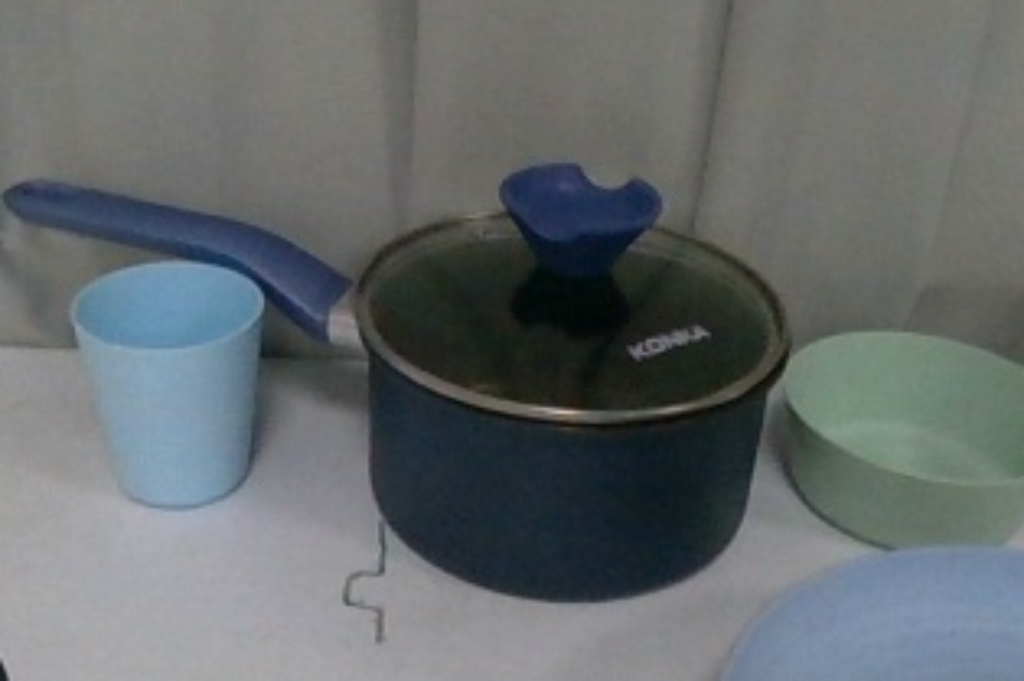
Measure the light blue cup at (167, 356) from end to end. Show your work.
Actual size ≈ 10.3 cm
Edge pixels: (167, 262), (167, 506)
Apparent size = 506 − 262 = 244 px
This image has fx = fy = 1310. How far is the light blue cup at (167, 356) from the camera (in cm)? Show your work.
Distance from the camera = focal length × actual size / apparent size = 1310 × 10.3 / 244 = 55.3 cm
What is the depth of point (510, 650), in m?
0.479
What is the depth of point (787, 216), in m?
0.581
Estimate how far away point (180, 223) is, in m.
0.564
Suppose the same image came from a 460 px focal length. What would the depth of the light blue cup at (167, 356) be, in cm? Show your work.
Distance from the camera = focal length × actual size / apparent size = 460 × 10.3 / 244 = 19.4 cm
